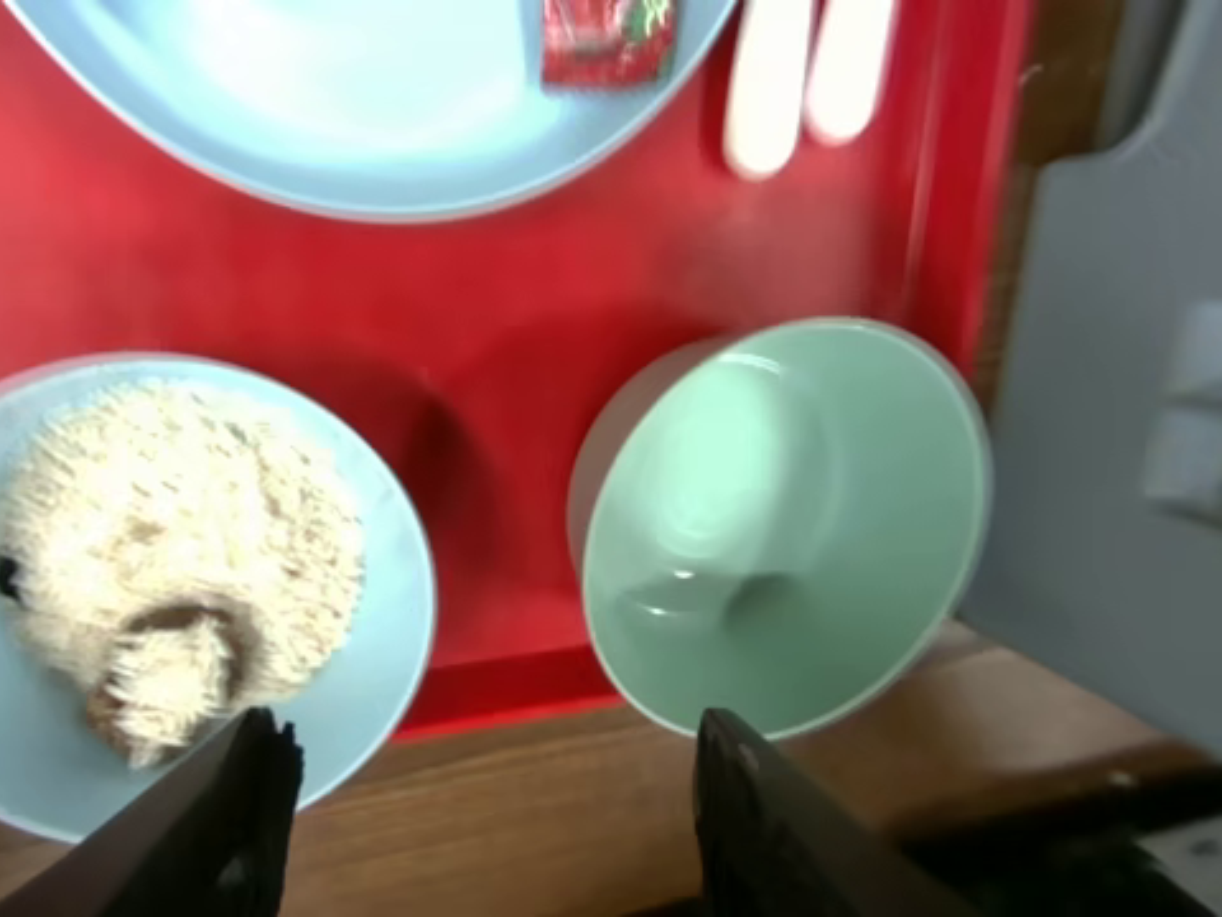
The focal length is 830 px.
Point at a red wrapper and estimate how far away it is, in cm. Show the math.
Pixel: (609, 36)
Edge pixels: (546, 44), (673, 44)
Size in pixels = 673 − 546 = 127 px
Actual size ≈ 3.1 cm
Depth = focal length × actual size / size in pixels = 830 × 3.1 / 127 = 20.3 cm
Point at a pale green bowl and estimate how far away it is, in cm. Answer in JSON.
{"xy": [780, 500], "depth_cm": 26.3}
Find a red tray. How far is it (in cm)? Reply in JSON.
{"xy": [11, 238], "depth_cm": 19.1}
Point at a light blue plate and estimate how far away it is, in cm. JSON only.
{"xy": [367, 110], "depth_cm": 19.9}
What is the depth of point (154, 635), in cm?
19.8
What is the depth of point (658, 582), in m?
0.26
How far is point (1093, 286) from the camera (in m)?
0.25
